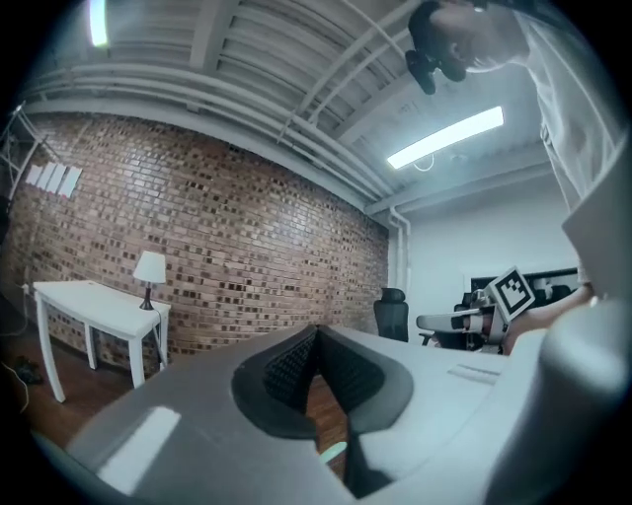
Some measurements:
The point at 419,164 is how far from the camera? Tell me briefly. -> The depth is 1.78 meters.
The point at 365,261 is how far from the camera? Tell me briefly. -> The depth is 2.25 meters.
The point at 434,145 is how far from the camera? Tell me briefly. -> The depth is 0.98 meters.
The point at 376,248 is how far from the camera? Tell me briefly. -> The depth is 2.48 meters.
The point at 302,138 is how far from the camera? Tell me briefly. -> The depth is 1.34 meters.
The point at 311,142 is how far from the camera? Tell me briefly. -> The depth is 1.38 meters.
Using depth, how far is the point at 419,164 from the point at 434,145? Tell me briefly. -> My estimate is 0.98 meters.
